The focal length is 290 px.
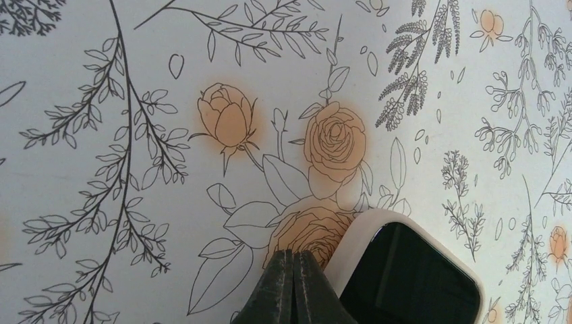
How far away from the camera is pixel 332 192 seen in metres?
0.105

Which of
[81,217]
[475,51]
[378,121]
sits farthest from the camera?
[475,51]

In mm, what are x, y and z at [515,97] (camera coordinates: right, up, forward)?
(118, 33, 149)

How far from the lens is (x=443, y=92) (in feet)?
0.417

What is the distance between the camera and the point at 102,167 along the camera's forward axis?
76 millimetres

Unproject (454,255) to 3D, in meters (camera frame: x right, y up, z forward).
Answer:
(0.073, -0.041, 0.127)

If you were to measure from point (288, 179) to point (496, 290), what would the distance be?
131 mm

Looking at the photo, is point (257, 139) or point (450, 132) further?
point (450, 132)

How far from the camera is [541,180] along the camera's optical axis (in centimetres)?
16.1

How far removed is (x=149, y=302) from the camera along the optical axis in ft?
0.267

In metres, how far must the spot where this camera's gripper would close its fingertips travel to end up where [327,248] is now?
0.016

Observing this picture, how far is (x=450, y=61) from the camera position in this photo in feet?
0.420

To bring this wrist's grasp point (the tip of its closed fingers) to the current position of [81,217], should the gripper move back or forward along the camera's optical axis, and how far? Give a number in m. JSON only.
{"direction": "back", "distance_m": 0.021}

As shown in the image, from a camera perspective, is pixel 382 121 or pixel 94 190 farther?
pixel 382 121

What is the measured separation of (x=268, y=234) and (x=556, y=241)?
18.1cm

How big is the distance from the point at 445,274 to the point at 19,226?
0.135m

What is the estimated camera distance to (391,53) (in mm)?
114

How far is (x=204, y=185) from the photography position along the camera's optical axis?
87 millimetres

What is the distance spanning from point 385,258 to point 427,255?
2.0cm

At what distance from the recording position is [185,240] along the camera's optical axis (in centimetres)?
8.5

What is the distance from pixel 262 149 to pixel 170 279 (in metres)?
0.047

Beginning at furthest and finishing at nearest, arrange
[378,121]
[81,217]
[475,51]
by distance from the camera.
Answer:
[475,51]
[378,121]
[81,217]

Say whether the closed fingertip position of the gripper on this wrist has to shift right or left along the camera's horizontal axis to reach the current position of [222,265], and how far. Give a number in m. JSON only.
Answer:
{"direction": "left", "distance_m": 0.022}

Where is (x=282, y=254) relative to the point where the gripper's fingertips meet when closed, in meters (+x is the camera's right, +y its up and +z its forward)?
(-0.003, 0.007, -0.010)

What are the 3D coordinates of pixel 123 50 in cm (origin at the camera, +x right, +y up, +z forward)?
(-4.4, 3.0, 7.7)

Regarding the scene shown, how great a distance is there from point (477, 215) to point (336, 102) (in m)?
0.094
